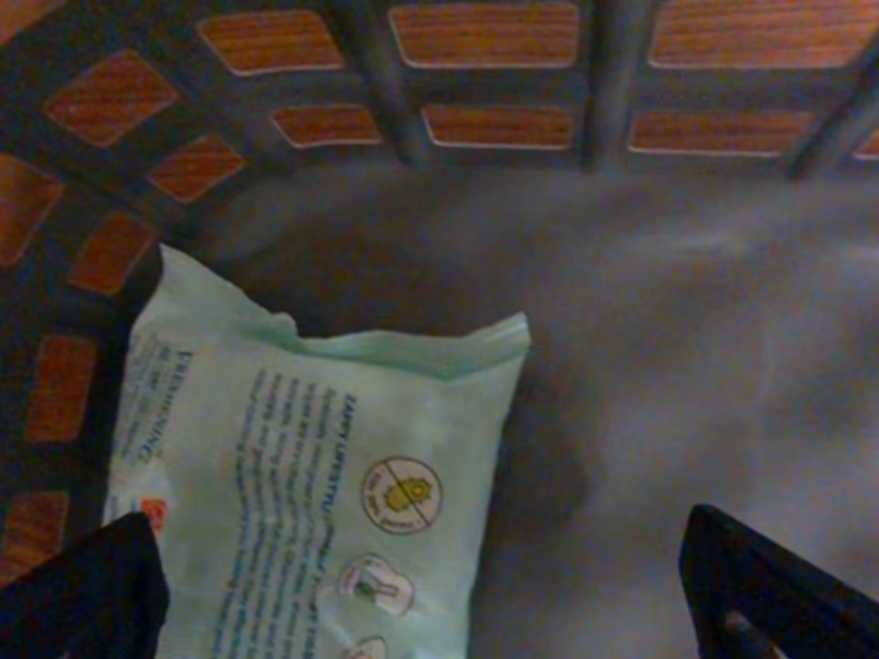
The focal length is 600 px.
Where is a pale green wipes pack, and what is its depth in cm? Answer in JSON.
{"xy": [314, 487], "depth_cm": 10.0}
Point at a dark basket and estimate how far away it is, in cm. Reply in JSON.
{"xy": [716, 292], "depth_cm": 11.5}
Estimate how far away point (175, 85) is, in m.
0.10
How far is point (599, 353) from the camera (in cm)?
11.8
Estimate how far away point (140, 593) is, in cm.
9.1
